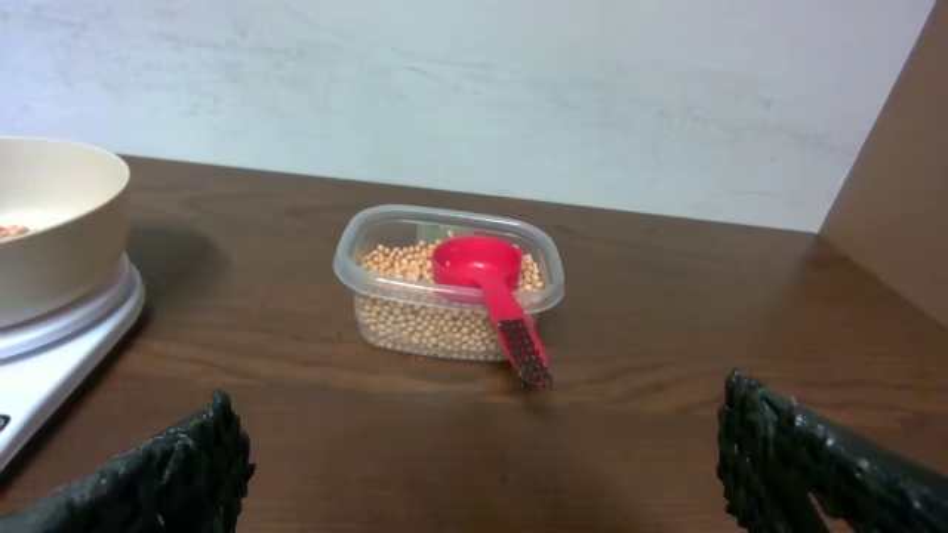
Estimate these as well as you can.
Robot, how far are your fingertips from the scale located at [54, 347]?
approximately 30.8 centimeters
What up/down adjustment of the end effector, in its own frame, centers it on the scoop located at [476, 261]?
7.4 centimeters down
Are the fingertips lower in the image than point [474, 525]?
no
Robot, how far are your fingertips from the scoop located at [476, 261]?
approximately 26.3 centimeters
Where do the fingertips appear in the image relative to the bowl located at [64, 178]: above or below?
below
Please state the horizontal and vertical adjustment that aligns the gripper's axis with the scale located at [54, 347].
24.6 centimeters left, 9.0 centimeters down
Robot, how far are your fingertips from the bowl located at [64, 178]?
approximately 38.9 centimeters
